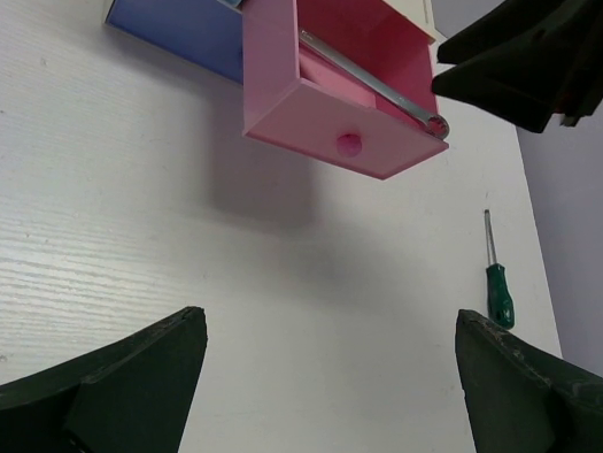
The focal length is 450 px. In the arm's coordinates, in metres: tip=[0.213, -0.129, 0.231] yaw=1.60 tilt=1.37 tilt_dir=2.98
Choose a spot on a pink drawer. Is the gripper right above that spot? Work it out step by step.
Pink drawer: at (306, 107)
Spot straight below the gripper: (109, 386)
Error right in the picture ≈ 0.045 m
Error up in the picture ≈ 0.172 m
Picture right, in the arm's axes = (cos(yaw), sin(yaw)) = (cos(1.60), sin(1.60)) = (-0.029, 1.000)
Picture up, in the arm's axes = (-sin(yaw), cos(yaw)) = (-1.000, -0.029)
Move = error right × picture right + error up × picture up = 0.045 × (-0.029, 1.000) + 0.172 × (-1.000, -0.029) = (-0.173, 0.040) m
New position = tip + move = (0.213, -0.129) + (-0.173, 0.040) = (0.040, -0.089) m
Length of the move = √((-0.173)² + 0.040²) = 0.178 m
Lined up (within 0.02 m)? 0.178 ≥ 0.02, so no
